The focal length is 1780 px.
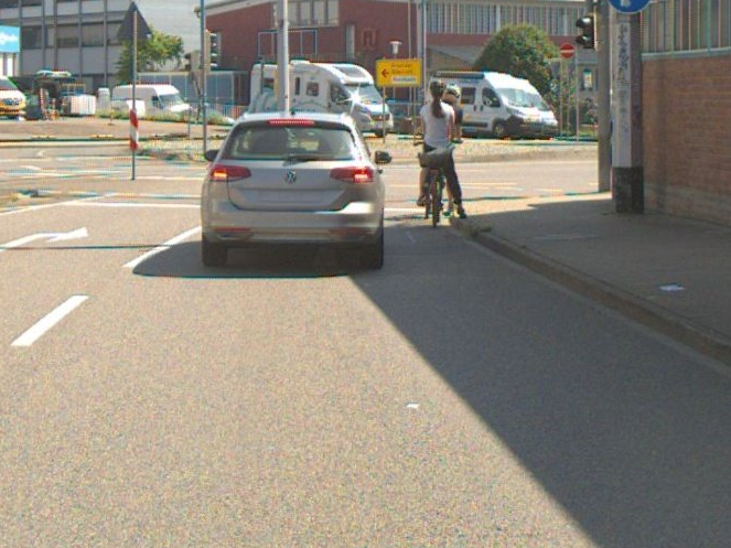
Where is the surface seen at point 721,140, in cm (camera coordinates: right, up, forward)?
(400, 145, 2032)

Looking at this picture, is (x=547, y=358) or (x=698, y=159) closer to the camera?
(x=547, y=358)

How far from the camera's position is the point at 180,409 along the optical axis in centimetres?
929

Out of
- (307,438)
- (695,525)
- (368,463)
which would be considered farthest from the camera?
(307,438)

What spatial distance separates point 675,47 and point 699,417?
13454 mm

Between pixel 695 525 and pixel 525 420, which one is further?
pixel 525 420

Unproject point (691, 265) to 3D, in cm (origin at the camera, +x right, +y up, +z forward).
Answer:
(285, 8, 1592)

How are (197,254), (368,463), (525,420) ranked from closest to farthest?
1. (368,463)
2. (525,420)
3. (197,254)

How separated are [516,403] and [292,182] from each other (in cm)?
737

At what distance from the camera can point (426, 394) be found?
32.5 feet

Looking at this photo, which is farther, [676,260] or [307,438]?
[676,260]

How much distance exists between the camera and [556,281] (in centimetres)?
1627

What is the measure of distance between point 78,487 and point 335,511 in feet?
3.41

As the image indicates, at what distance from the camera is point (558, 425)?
8.88m

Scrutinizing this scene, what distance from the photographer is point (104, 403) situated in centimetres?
933

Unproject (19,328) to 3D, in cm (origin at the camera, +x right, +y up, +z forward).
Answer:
(-243, -37, 1242)

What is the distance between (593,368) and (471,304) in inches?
140

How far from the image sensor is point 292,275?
16.8 metres

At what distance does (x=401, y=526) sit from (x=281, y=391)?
10.6 ft

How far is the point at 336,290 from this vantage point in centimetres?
1530

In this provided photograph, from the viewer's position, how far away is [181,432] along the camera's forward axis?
855 cm

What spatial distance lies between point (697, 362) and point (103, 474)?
15.7 ft

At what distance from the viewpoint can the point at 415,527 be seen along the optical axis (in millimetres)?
6689
